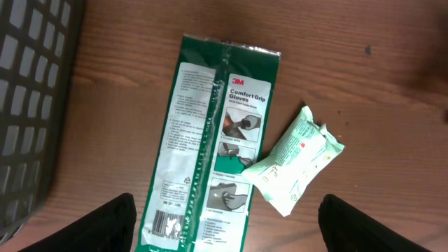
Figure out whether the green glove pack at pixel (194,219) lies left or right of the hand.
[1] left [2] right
[1]

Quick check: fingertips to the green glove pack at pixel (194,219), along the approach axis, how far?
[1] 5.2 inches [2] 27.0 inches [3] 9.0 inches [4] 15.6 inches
[1]

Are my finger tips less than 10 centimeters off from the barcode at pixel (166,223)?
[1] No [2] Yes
[1]

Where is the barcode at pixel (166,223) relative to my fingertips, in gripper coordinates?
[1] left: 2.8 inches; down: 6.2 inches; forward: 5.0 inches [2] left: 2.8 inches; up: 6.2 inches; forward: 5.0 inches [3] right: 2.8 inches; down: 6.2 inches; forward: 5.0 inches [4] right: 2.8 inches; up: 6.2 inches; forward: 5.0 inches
[1]

